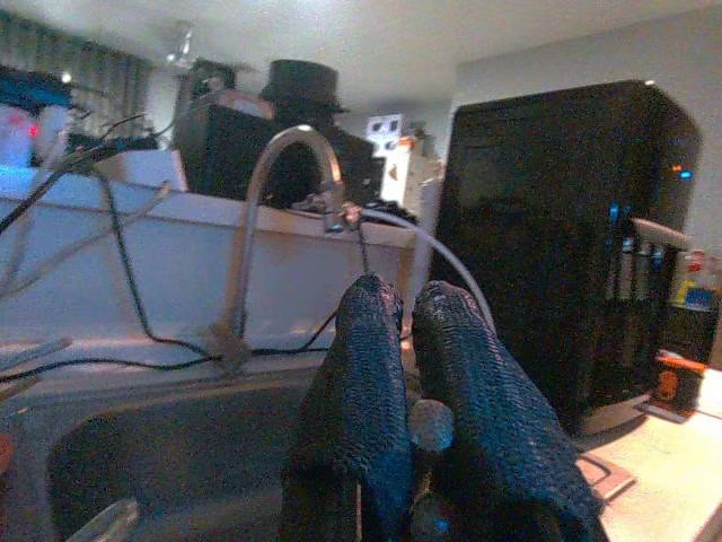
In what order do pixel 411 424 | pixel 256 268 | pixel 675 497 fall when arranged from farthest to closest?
pixel 256 268
pixel 675 497
pixel 411 424

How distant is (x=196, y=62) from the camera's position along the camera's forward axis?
785mm

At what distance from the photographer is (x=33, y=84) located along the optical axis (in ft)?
1.64

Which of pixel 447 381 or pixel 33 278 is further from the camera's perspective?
pixel 33 278

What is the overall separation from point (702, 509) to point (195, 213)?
64.9 centimetres

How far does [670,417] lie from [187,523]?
2.457 feet

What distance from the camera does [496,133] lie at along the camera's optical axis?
0.66 metres

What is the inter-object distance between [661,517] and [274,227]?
0.55 m

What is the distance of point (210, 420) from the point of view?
21.92 inches

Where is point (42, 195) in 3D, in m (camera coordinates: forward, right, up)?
(0.448, -0.322, 0.082)

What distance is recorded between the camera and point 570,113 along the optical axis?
0.57m

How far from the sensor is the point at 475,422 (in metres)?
0.06

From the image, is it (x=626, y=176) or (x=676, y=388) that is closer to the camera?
(x=626, y=176)

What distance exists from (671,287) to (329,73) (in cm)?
70.5

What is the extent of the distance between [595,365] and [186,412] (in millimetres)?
519

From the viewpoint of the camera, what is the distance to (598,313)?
0.57 meters

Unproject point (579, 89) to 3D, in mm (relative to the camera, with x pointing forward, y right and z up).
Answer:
(562, 272, 236)

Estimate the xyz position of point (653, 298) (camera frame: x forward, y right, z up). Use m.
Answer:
(0.697, 0.452, -0.033)

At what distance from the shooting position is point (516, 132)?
0.64 m

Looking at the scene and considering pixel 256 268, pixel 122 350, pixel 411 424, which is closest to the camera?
pixel 411 424

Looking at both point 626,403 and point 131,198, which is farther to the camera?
point 626,403

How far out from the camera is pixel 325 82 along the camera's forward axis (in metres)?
0.83
